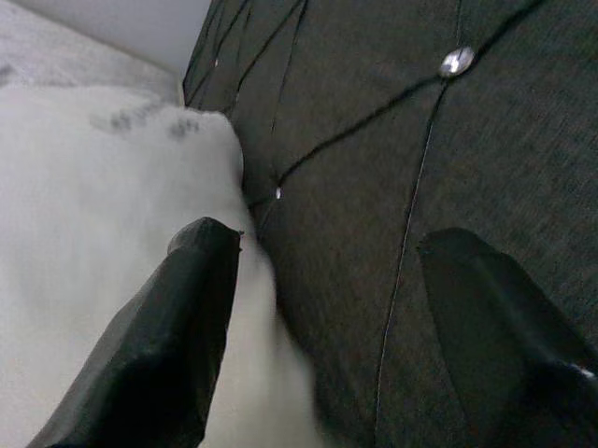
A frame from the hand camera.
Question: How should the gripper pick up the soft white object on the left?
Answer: Pinch a fold of its fabric gently.

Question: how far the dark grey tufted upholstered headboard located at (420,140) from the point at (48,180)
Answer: ~21.7 cm.

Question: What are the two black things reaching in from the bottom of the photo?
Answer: They are the fingers of the gripper.

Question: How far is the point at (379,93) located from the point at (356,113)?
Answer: ~2.4 cm.

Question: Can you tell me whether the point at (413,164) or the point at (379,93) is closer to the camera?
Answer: The point at (413,164).

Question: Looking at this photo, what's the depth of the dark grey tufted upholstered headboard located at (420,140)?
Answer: ~21.5 cm.

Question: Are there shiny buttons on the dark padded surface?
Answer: Yes, there are.

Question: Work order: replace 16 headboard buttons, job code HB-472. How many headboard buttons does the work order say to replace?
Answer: 16 buttons

